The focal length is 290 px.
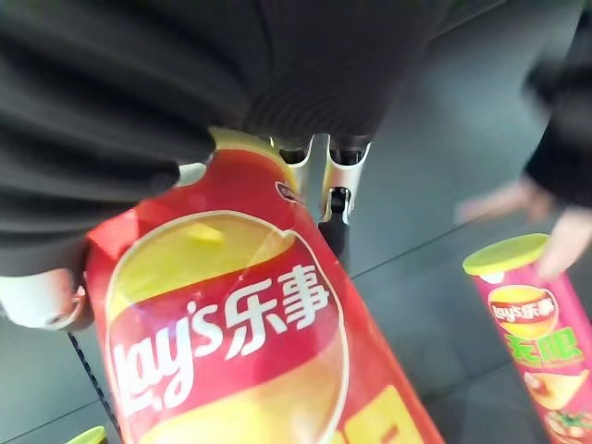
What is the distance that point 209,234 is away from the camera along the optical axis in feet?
0.25

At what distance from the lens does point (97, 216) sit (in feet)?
0.21

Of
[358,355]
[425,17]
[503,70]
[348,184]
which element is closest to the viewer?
[425,17]

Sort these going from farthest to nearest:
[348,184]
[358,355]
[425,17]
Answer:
1. [348,184]
2. [358,355]
3. [425,17]

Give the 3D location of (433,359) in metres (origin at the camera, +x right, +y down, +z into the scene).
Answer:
(0.216, 0.176, 0.419)

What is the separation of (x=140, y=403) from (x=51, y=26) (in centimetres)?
7.0

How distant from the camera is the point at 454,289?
40.7cm

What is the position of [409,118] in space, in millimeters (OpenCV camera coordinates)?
(173, -160, 398)

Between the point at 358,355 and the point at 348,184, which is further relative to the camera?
the point at 348,184

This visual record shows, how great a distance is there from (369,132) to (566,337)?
27.3cm

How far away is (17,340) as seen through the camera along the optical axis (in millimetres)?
530

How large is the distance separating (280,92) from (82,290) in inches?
3.13

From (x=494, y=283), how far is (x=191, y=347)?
0.27 metres

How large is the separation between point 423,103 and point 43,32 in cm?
44.6

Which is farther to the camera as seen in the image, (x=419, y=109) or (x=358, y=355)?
(x=419, y=109)

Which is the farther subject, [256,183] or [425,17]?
[256,183]

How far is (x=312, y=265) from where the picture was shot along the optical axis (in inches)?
3.14

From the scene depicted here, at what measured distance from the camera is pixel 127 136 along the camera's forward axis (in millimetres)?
51

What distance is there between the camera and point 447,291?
0.41 metres

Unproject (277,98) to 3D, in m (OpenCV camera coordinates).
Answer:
(-0.001, -0.031, 0.065)

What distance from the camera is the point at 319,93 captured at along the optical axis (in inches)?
2.60

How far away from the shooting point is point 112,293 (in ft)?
0.24
